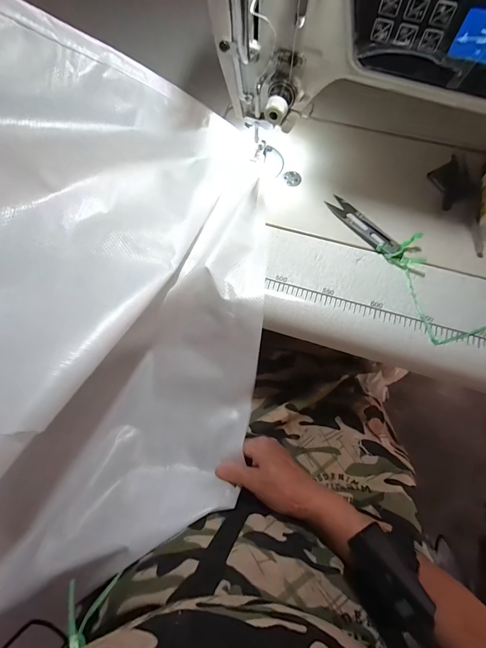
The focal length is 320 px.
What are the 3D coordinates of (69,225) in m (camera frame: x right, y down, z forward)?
(-0.163, -0.093, 0.304)

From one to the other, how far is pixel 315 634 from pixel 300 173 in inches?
16.92

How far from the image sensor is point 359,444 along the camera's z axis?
1.413 feet

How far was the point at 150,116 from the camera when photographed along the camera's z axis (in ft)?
1.093

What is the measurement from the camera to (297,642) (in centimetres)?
20.5

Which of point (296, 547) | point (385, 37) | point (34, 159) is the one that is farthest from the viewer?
point (296, 547)

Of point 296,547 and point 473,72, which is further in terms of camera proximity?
point 296,547

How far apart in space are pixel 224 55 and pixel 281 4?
6.3cm

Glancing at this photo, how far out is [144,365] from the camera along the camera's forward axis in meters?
0.392

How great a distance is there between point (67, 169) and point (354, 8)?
260 millimetres

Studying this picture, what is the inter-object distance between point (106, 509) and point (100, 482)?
2.8cm

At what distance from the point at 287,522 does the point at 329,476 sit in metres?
0.095

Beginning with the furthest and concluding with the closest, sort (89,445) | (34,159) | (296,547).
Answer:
(89,445), (296,547), (34,159)

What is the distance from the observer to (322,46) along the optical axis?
237 millimetres

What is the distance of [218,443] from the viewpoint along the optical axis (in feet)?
1.303

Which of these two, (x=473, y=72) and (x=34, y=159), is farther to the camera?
(x=34, y=159)

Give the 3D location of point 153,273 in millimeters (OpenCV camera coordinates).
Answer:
(-84, -48, 306)

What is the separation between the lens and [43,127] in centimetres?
26.8

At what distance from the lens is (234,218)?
0.349 metres

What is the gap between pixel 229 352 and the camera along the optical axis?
0.375 meters

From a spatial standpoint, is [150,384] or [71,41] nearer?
[71,41]

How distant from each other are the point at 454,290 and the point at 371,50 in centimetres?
22.9

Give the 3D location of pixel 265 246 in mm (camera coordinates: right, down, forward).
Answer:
(25, -84, 351)
